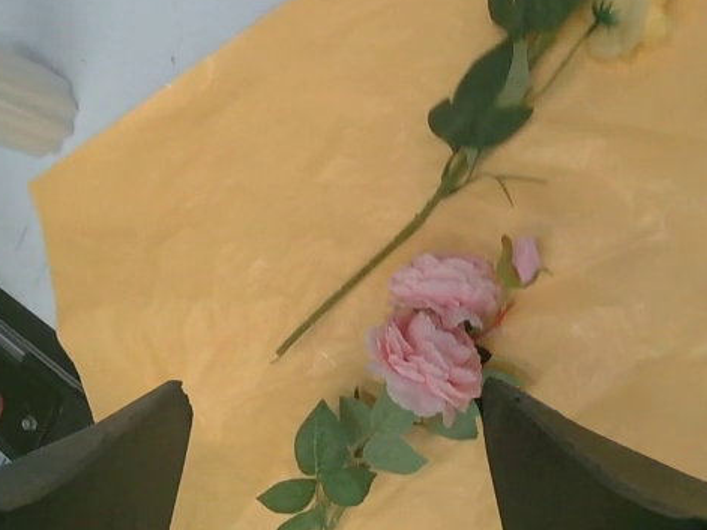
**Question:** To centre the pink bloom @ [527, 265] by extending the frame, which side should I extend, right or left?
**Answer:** right

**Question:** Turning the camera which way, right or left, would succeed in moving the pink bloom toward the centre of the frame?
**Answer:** right

